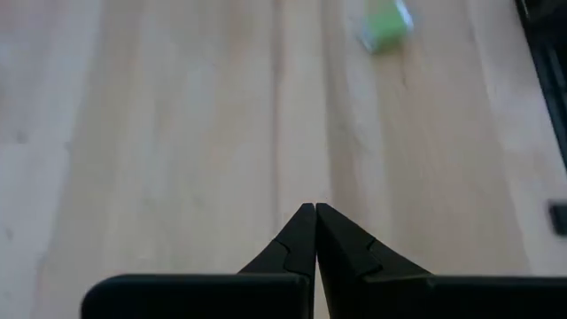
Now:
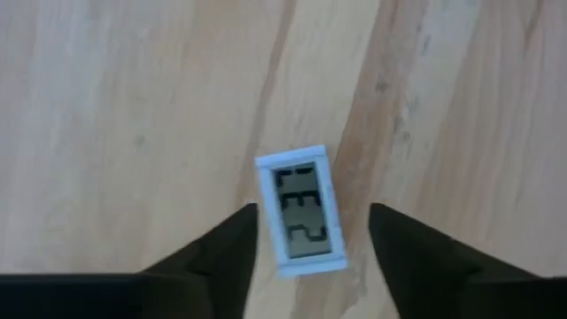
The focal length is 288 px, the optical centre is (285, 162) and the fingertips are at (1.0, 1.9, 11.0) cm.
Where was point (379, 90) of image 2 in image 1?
[342, 130]
